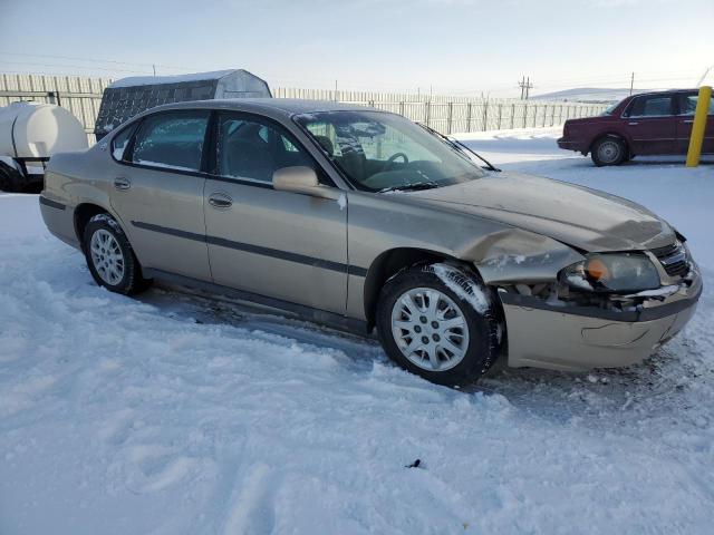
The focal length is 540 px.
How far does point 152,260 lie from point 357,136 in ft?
5.90

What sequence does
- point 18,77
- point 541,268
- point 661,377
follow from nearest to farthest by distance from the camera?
point 541,268, point 661,377, point 18,77

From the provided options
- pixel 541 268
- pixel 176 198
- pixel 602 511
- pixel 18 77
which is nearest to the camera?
pixel 602 511

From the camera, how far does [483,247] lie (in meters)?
2.73

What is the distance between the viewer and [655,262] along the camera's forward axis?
270 cm

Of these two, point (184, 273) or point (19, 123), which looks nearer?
point (184, 273)

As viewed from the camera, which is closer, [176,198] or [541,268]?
[541,268]

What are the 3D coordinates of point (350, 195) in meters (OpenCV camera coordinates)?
(-0.03, -0.41, 3.09)

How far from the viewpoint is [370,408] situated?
269 centimetres

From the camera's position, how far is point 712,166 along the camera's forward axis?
375 inches

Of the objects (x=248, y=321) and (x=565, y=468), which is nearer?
(x=565, y=468)

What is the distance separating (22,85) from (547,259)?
49.1 feet

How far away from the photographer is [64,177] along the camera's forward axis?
4.48m

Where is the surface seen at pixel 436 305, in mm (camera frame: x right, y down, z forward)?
(424, 204, 2887)

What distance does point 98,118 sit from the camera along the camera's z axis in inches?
525

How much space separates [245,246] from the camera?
344cm

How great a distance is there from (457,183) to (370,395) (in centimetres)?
145

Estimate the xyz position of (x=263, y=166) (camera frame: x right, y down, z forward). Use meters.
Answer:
(-0.59, -0.64, 3.44)

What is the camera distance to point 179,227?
12.3ft

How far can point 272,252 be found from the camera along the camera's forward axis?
3.33 m

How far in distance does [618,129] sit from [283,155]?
9.85 meters

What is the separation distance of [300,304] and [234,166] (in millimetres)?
1014

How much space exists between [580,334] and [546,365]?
251 mm
